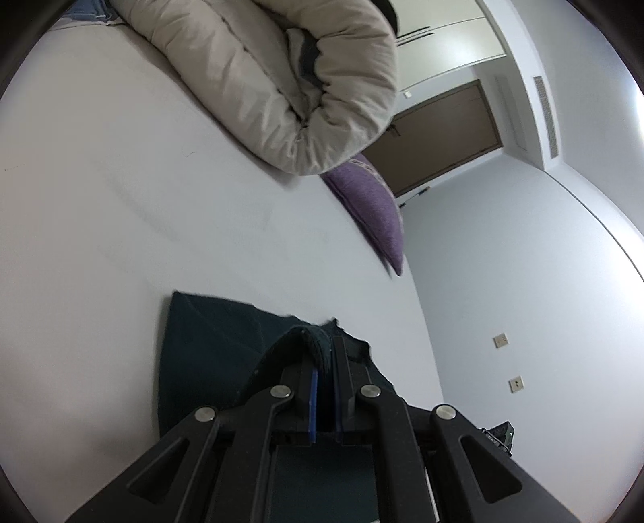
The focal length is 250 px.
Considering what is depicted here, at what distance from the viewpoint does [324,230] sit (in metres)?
0.512

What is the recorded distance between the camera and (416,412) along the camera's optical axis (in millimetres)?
71

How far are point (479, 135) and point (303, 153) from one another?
287.9 cm

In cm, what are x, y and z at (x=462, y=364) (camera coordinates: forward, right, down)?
(138.7, 93.4, 57.2)

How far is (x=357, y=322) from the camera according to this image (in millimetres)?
453

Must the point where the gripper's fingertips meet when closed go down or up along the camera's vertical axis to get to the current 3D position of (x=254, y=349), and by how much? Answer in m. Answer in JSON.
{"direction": "down", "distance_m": 0.030}

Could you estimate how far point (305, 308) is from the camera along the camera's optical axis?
335 mm

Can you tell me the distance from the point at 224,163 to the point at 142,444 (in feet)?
1.131

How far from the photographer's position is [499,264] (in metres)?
1.573

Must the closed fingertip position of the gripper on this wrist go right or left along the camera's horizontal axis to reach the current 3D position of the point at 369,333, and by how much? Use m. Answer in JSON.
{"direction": "right", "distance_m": 0.094}

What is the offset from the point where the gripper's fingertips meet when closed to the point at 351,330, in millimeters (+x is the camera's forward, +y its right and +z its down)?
(290, 51, 55)

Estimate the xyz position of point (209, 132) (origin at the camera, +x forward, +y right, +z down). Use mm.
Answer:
(300, -172, -222)

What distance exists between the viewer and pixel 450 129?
6.790ft

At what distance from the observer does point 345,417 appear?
0.230 feet

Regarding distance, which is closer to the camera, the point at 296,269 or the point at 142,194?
the point at 142,194

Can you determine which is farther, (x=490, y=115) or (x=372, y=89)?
(x=490, y=115)

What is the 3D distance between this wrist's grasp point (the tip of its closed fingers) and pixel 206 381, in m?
0.101

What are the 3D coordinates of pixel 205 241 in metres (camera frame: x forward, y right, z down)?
(0.230, -0.119, -0.038)

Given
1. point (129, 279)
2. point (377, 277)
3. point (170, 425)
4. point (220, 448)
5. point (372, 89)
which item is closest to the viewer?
point (220, 448)

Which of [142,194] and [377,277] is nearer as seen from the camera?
[142,194]

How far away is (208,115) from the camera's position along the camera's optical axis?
1.025 ft

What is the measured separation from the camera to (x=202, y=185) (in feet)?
0.835

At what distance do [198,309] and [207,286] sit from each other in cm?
3.4

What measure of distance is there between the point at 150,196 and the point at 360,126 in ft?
1.061

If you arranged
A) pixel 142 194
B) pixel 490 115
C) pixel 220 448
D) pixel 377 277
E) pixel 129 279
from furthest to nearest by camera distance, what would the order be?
1. pixel 490 115
2. pixel 377 277
3. pixel 142 194
4. pixel 129 279
5. pixel 220 448

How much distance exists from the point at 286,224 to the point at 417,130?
2.525 m

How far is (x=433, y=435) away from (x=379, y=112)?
42.8 cm
